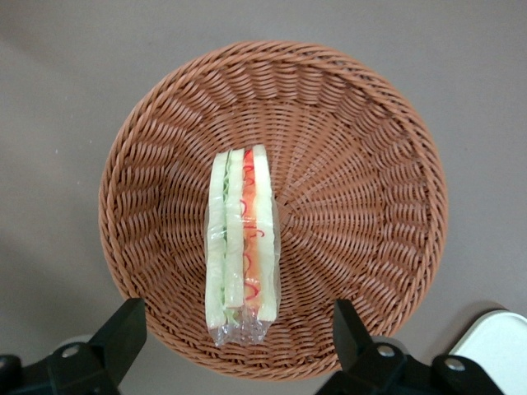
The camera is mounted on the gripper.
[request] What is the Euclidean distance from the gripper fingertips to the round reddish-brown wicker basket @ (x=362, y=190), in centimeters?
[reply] 18.6
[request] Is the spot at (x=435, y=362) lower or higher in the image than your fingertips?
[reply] lower
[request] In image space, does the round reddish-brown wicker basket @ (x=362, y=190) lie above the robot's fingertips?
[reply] yes
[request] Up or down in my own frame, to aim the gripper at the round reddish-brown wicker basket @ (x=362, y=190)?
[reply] up
